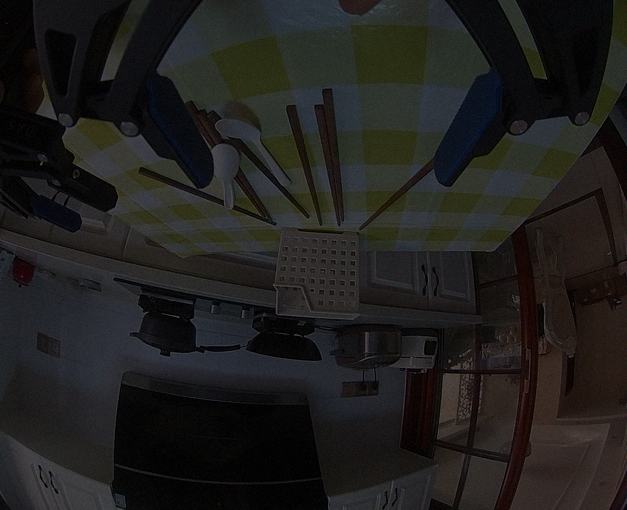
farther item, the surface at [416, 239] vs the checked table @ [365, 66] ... the surface at [416, 239]
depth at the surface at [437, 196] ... 34 cm
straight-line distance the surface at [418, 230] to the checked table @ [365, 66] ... 32 cm
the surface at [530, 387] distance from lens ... 84 cm
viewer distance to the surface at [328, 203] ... 39 cm
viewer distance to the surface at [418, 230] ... 44 cm
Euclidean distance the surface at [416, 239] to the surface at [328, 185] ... 23 cm
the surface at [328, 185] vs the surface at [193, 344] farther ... the surface at [193, 344]
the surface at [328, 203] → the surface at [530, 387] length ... 131 cm
